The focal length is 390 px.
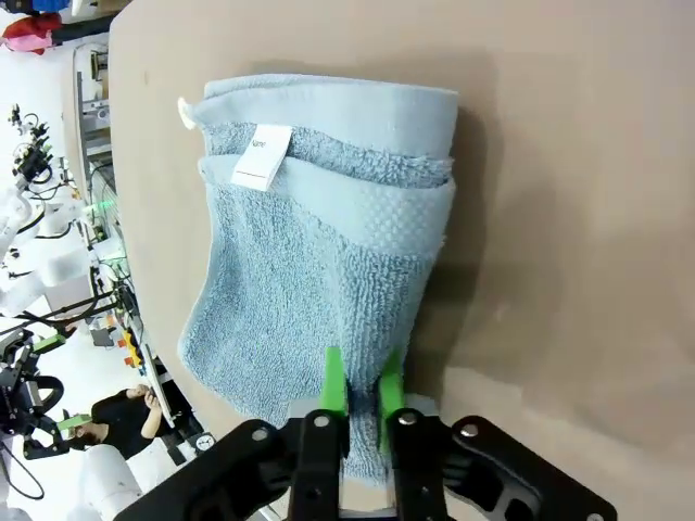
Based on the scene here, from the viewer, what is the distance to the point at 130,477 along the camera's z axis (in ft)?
2.007

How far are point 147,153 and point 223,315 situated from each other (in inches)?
10.37

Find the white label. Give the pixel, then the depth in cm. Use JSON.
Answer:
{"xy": [263, 155], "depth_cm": 16.3}

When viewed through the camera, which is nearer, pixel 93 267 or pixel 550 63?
pixel 550 63

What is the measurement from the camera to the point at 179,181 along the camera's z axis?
32.0 centimetres

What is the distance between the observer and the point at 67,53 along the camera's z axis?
3.236 metres

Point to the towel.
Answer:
(316,250)

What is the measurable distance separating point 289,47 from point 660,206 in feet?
0.547

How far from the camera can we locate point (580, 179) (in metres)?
0.095

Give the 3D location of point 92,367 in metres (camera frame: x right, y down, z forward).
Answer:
(-2.027, 0.795, 2.606)

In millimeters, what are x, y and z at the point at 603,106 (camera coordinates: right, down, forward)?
(68, -43, 83)

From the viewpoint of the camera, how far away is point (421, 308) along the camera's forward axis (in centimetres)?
15.5

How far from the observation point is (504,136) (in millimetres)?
109

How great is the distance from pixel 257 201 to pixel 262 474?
124 mm

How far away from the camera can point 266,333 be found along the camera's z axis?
0.210 m

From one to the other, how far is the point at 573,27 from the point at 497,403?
0.131m

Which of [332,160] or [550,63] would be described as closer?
[550,63]

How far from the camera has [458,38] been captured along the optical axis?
10.8 cm

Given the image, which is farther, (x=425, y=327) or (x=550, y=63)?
(x=425, y=327)
